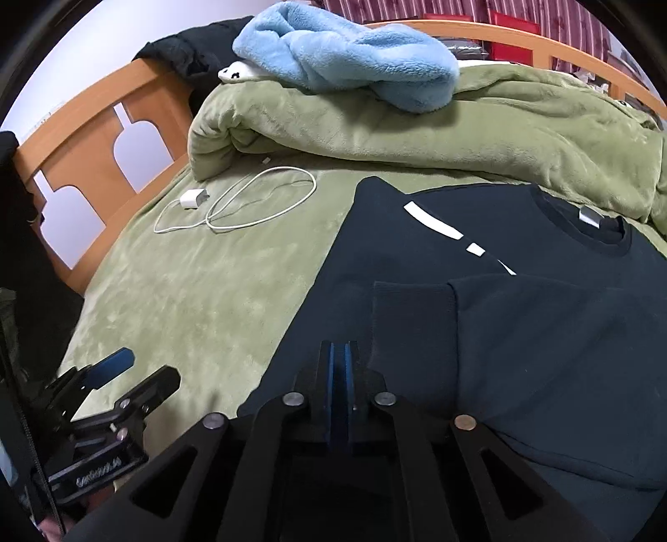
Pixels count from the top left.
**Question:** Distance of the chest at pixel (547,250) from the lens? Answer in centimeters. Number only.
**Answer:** 18.9

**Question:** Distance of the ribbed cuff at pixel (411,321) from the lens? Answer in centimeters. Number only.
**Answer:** 15.8

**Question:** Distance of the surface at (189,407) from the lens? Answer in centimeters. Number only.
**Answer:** 18.3

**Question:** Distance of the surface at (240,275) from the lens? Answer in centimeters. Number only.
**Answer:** 26.7

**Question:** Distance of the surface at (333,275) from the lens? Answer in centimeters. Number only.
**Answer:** 19.3

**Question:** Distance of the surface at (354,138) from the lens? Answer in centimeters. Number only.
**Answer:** 32.0

